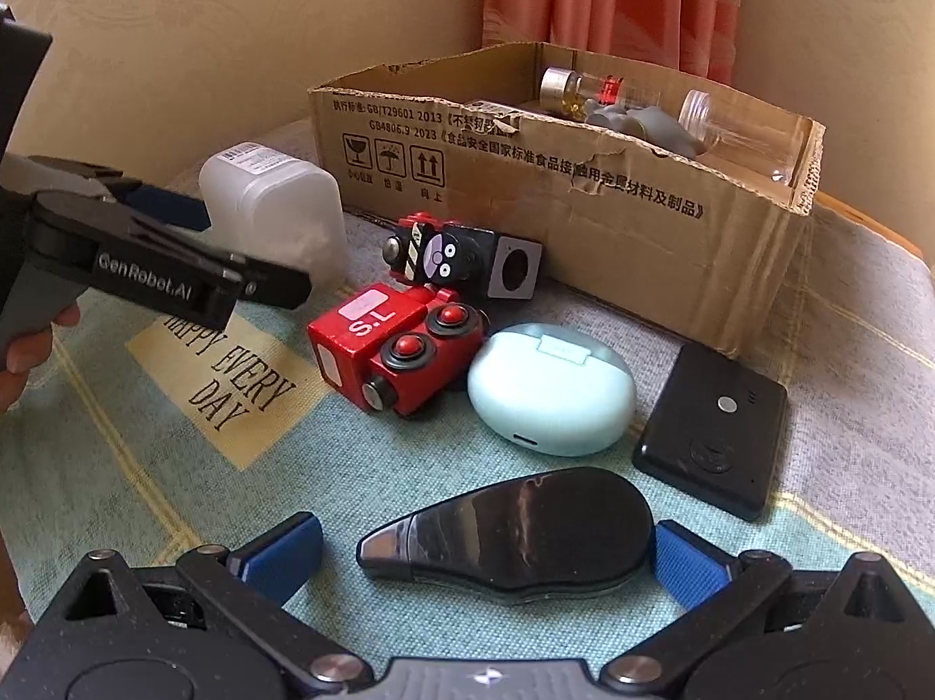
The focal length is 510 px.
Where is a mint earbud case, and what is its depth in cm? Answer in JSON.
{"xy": [553, 381], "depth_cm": 16.5}
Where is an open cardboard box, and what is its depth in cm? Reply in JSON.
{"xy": [573, 164], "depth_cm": 17.8}
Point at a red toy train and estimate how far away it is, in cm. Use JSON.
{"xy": [396, 354], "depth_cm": 16.1}
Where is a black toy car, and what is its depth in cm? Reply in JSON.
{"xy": [451, 256], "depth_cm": 18.2}
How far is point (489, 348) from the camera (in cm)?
17.5
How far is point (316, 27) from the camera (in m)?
0.362
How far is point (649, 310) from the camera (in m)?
0.204
